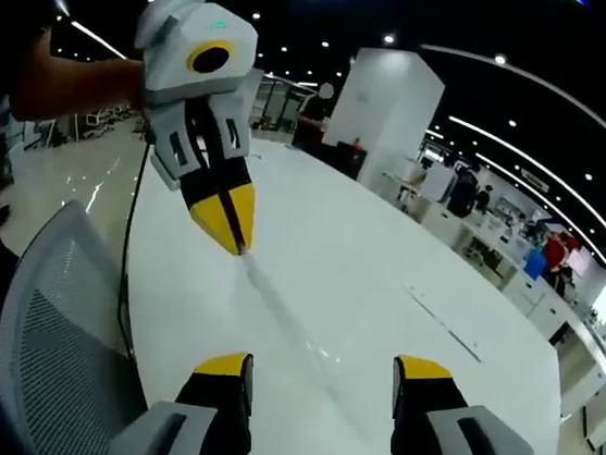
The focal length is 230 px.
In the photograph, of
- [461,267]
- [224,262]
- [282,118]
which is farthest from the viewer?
[282,118]

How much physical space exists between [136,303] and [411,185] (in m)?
2.523

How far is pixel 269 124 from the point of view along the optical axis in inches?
228.05

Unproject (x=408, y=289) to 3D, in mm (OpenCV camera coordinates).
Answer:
(266, 153, 524)

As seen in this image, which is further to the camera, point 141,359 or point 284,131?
point 284,131

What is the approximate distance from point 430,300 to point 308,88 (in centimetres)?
604.6

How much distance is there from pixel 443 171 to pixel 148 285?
2.486 m

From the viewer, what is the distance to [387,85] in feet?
7.323

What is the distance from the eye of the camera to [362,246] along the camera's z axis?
2.131 feet

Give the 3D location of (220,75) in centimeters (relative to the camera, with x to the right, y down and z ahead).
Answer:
(-5.9, -10.6, 12.8)

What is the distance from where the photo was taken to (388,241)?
75.3 cm

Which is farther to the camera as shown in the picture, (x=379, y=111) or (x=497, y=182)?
(x=497, y=182)

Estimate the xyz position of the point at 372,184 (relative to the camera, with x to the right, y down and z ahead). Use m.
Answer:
(0.860, -0.547, 2.757)

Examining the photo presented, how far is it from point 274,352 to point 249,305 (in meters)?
0.091

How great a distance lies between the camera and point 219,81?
0.437 ft

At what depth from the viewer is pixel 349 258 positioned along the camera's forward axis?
57.1cm

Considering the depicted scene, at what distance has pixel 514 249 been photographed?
5.175 feet

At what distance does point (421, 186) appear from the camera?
2.205 meters

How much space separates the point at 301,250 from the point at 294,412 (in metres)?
0.363

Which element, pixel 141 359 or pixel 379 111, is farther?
pixel 379 111

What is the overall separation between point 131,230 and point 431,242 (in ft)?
3.521

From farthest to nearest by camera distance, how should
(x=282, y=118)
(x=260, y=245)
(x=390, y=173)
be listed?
(x=282, y=118), (x=390, y=173), (x=260, y=245)

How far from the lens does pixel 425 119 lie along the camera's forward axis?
260.3 cm
